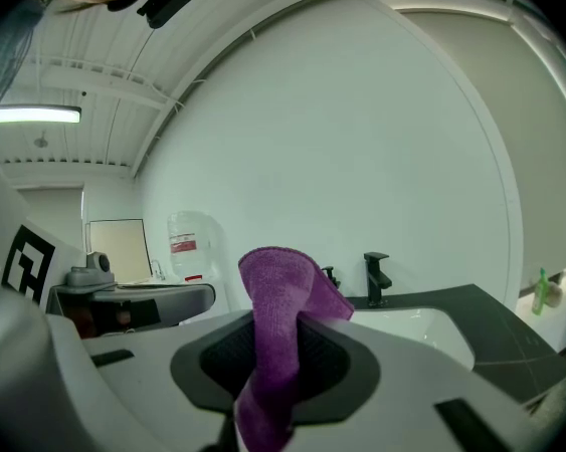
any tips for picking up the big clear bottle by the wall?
grip it gently so it doesn't crush
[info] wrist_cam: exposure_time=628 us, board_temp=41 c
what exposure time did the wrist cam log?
628 us
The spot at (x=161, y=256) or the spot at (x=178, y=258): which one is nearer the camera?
spot at (x=178, y=258)
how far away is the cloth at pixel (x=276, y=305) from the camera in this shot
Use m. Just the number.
0.080
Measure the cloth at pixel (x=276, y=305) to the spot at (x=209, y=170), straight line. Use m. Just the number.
1.171
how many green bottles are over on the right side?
one
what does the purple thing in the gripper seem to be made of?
soft fabric, maybe microfiber
